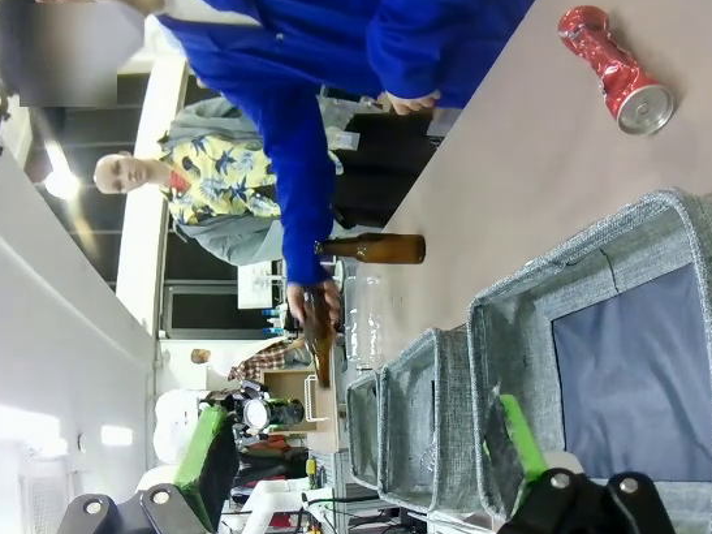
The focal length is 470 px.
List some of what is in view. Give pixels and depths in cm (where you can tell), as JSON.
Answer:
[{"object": "Can basket", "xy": [542, 291]}, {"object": "red can", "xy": [615, 60], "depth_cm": 30.9}]

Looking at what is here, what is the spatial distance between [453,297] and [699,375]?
0.45 metres

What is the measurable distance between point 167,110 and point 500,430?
590.5 cm

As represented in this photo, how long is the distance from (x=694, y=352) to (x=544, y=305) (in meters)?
0.19

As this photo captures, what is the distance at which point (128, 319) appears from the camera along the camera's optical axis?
449.6cm

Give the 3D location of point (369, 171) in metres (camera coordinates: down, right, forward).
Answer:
(-0.285, 0.039, 1.382)

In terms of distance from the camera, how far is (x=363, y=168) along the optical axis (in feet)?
4.52

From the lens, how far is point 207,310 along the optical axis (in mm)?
5581

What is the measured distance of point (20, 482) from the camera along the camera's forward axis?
6.458 ft

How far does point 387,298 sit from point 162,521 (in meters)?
0.96

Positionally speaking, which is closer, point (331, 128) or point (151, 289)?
point (331, 128)

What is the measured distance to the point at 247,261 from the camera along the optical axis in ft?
5.38

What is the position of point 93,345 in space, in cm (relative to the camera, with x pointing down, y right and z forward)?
(63.8, -217.9, 345.0)

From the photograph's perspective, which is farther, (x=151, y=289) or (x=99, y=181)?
(x=151, y=289)

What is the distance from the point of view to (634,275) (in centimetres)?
34.0

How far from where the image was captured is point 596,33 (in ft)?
1.09

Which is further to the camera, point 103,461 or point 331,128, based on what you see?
point 103,461

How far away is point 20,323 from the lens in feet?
7.51
